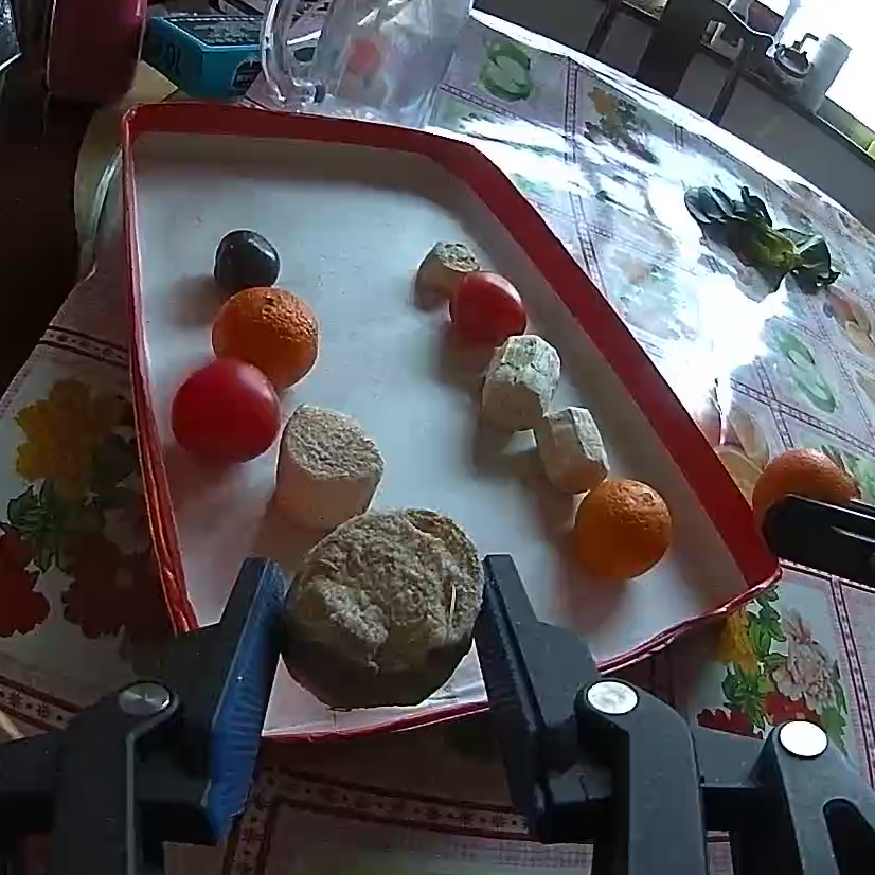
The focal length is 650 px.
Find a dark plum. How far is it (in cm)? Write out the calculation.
Position in the image: (245, 259)
Opposite edges: (212, 267), (278, 252)
Apparent size = sqrt((278 - 212)^2 + (267 - 252)^2) = 68 px
Real size ≈ 2.6 cm
Depth = focal length * real size / apparent size = 650 * 2.6 / 68 = 24.9 cm
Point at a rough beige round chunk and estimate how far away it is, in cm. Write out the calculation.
Position in the image: (382, 612)
Opposite edges: (286, 609), (479, 609)
Apparent size = 479 - 286 = 193 px
Real size ≈ 3.3 cm
Depth = focal length * real size / apparent size = 650 * 3.3 / 193 = 11.1 cm
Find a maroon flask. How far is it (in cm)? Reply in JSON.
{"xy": [102, 13], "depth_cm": 36.1}
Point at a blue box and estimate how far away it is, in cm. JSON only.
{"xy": [208, 51], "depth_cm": 36.0}
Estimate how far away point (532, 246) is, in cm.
33.0
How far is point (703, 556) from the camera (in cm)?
23.0
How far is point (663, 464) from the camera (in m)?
0.254
